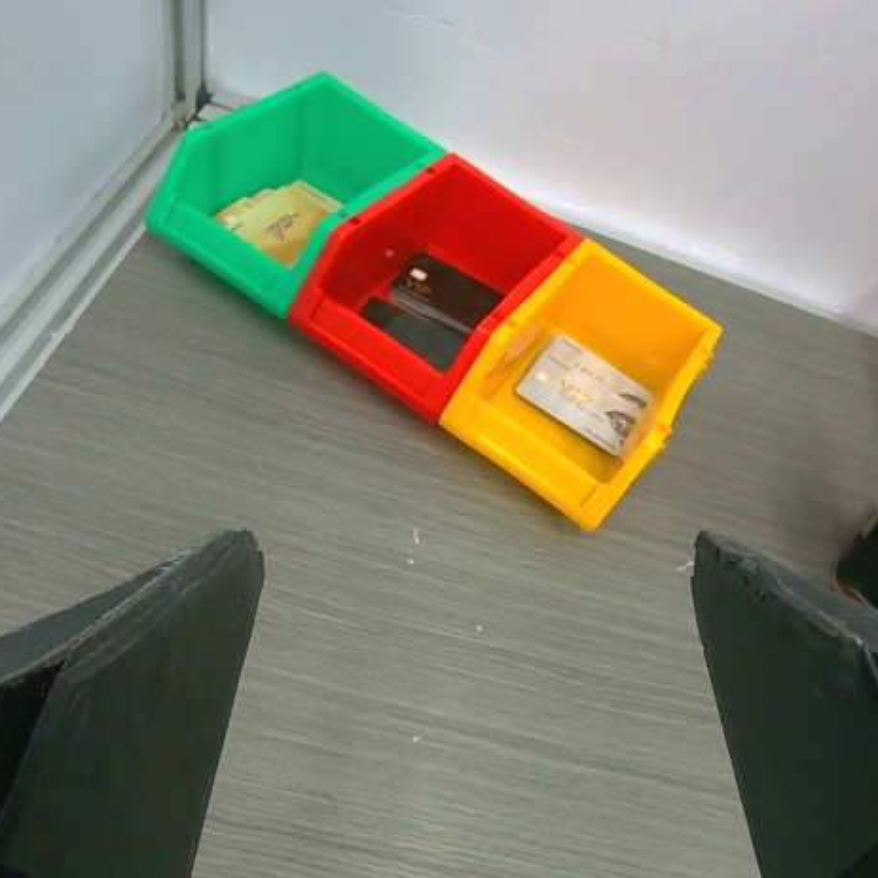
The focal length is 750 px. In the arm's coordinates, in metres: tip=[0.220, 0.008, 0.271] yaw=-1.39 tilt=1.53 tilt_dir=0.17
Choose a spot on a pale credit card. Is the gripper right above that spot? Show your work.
Pale credit card: at (571, 384)
Going straight down, the gripper lands at: (322, 820)
Error right in the image ≈ 0.142 m
Error up in the image ≈ 0.296 m
Image right, in the arm's axes = (cos(yaw), sin(yaw)) = (cos(-1.39), sin(-1.39)) = (0.180, -0.984)
Image up, in the arm's axes = (-sin(yaw), cos(yaw)) = (0.984, 0.180)
Move = error right × image right + error up × image up = 0.142 × (0.180, -0.984) + 0.296 × (0.984, 0.180) = (0.317, -0.086) m
Goal = tip + move = (0.220, 0.008) + (0.317, -0.086) = (0.537, -0.078) m
Distance to move = √(0.317² + (-0.086)²) = 0.328 m
Lined up (within 0.02 m)? 0.328 ≥ 0.02, so no
